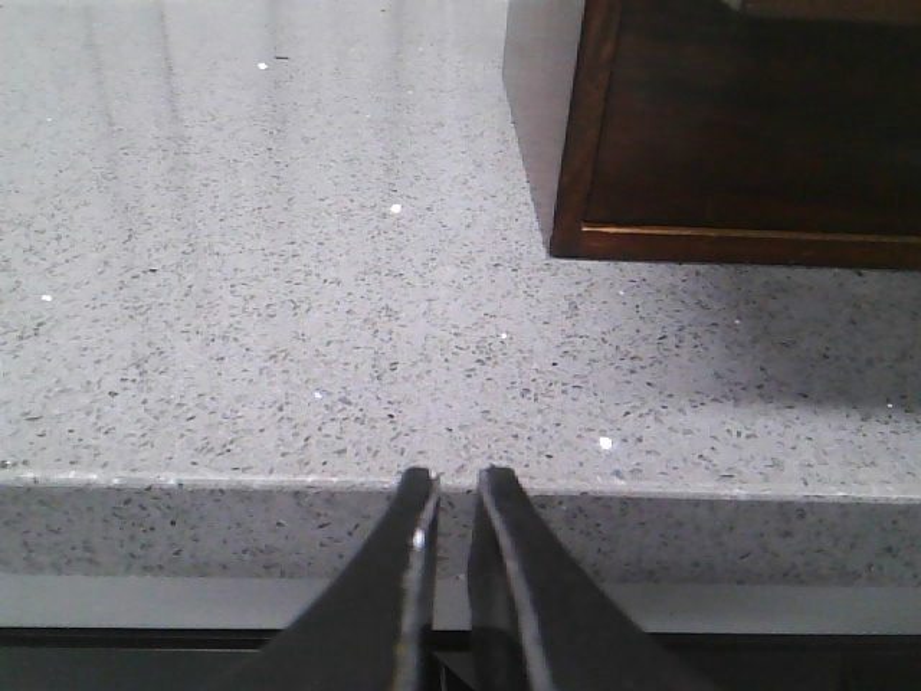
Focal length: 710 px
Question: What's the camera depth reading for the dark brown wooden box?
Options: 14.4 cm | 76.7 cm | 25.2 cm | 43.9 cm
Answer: 25.2 cm

